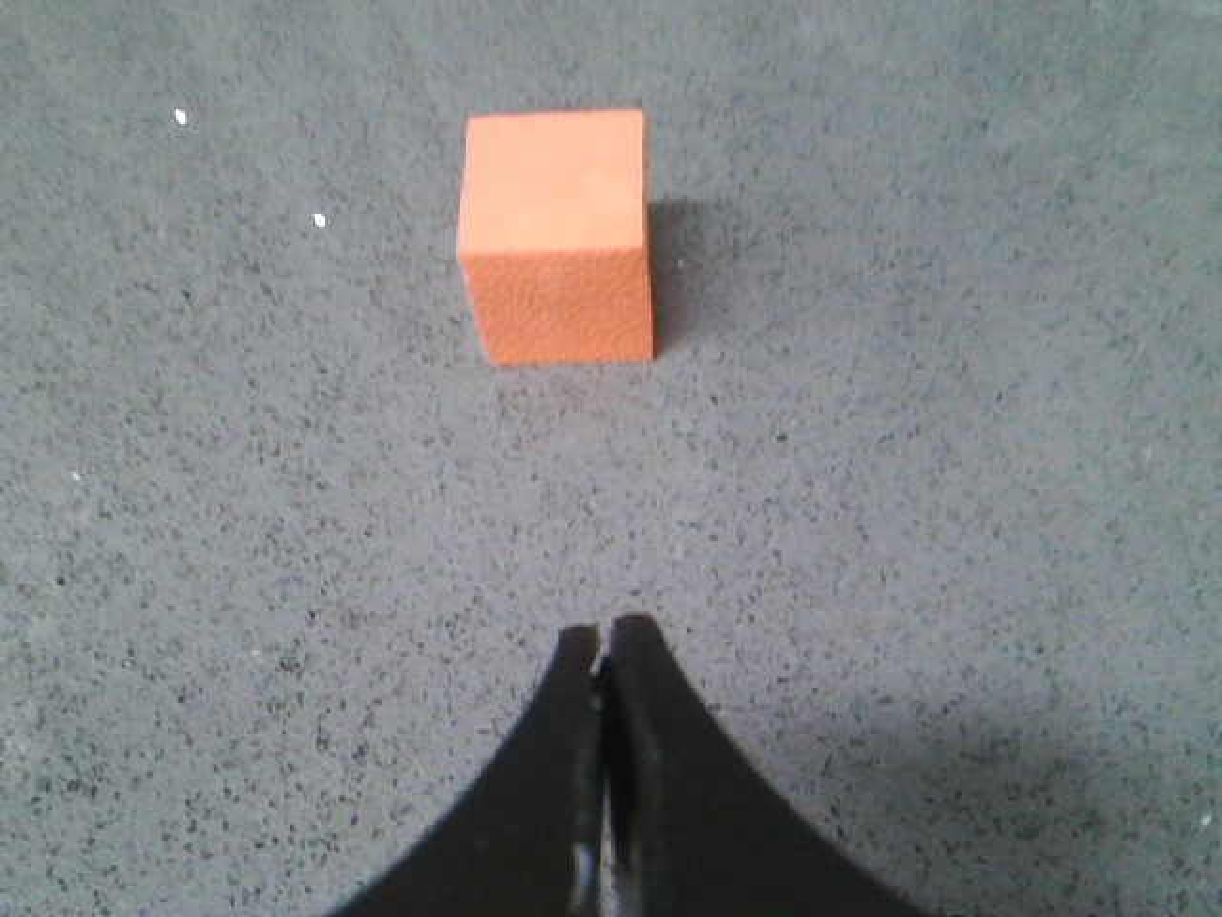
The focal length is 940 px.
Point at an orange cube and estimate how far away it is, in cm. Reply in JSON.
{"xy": [554, 228], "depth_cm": 28.8}
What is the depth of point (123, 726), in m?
0.273
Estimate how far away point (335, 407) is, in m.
0.329
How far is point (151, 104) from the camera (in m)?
0.423
